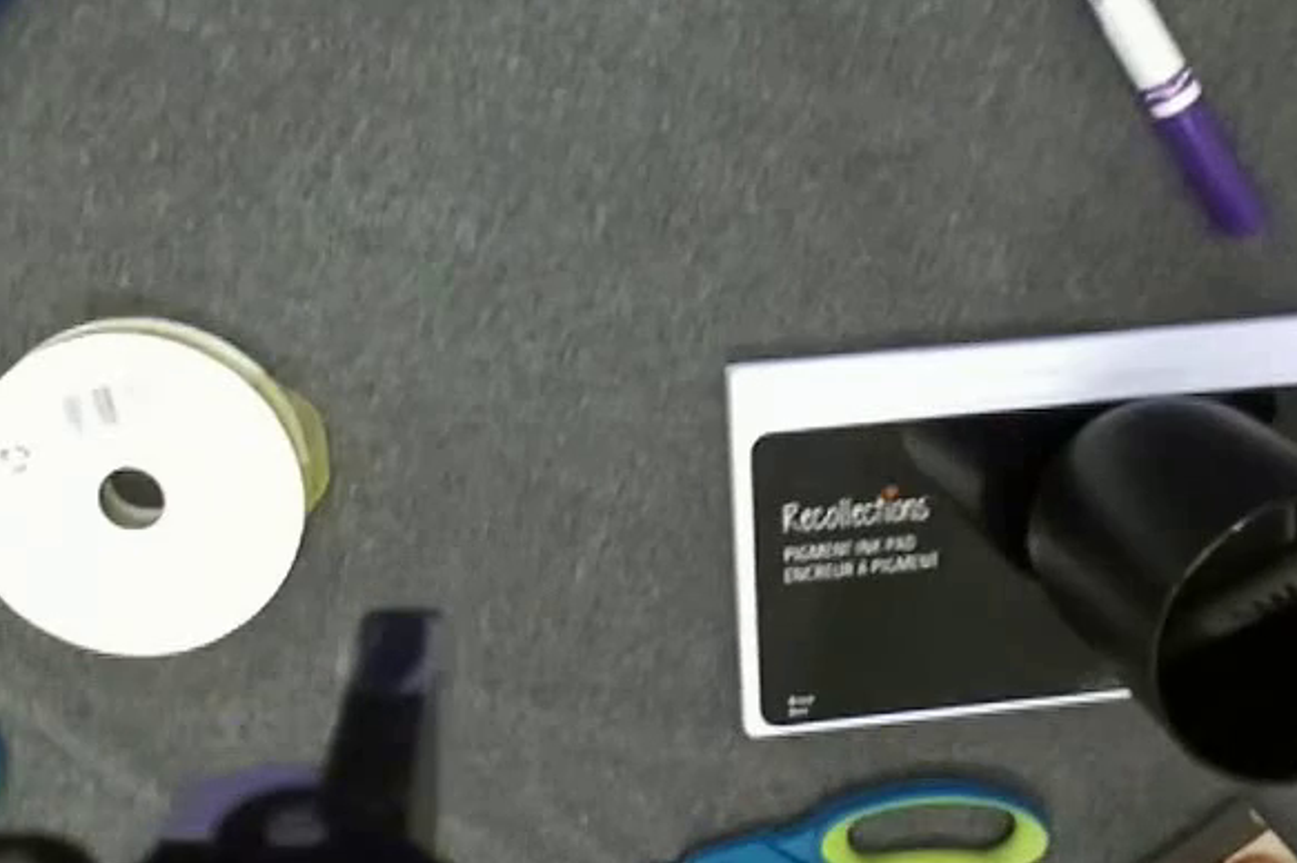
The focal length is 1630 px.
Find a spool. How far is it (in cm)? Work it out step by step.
Pixel: (145, 452)
Edge pixels: (57, 637), (208, 335)
Apparent size = √((208 - 57)² + (637 - 335)²) = 338 px
Physical size ≈ 10.5 cm
Distance from the camera = focal length × physical size / apparent size = 1630 × 10.5 / 338 = 50.6 cm
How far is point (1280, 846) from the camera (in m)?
0.552
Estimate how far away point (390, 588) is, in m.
0.517
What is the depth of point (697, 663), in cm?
53.3
